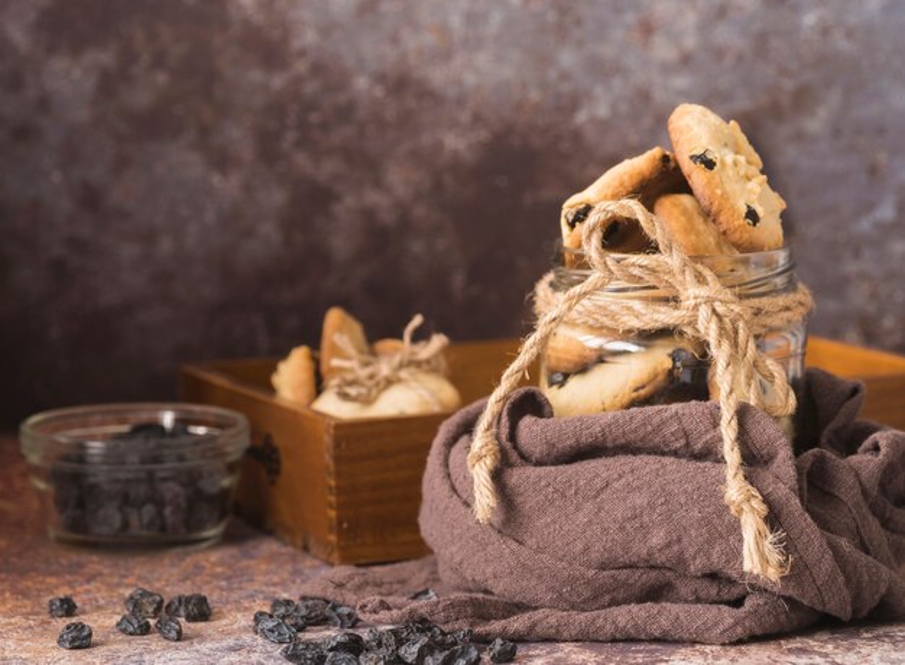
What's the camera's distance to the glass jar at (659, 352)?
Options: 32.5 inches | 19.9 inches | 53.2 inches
32.5 inches
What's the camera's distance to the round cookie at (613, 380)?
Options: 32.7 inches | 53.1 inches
32.7 inches
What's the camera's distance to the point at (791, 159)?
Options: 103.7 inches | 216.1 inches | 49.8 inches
49.8 inches
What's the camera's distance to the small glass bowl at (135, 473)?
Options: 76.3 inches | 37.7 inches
37.7 inches
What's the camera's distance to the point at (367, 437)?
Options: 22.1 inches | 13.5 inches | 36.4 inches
36.4 inches
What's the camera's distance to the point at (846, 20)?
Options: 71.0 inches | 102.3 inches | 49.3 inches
49.3 inches
